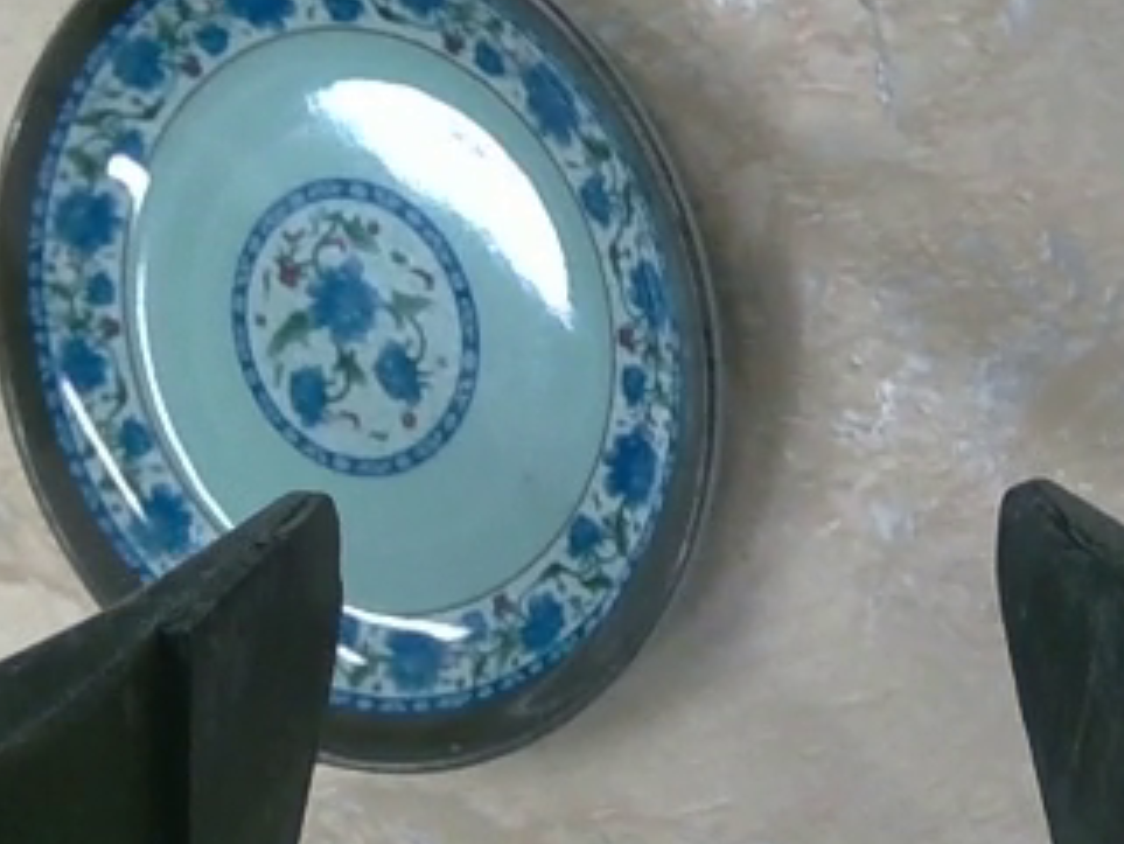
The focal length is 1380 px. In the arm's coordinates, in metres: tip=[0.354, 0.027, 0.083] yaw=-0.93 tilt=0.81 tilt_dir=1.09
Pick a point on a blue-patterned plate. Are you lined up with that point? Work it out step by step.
Blue-patterned plate: pixel (344, 232)
Spot straight below the gripper: (853, 371)
Error right in the image ~ -0.091 m
Error up in the image ~ 0.020 m
Image right, in the arm's axes = (cos(yaw), sin(yaw)) = (cos(-0.93), sin(-0.93)) = (0.598, -0.802)
Image up, in the arm's axes = (-sin(yaw), cos(yaw)) = (0.802, 0.598)
Move = error right * image right + error up * image up = -0.091 * (0.598, -0.802) + 0.020 * (0.802, 0.598) = (-0.038, 0.085) m
New position = tip + move = (0.354, 0.027) + (-0.038, 0.085) = (0.316, 0.112) m
Length of the move = sqrt((-0.038)**2 + 0.085**2) = 0.093 m
Lined up (within 0.02 m)? 0.093 >= 0.02, so no
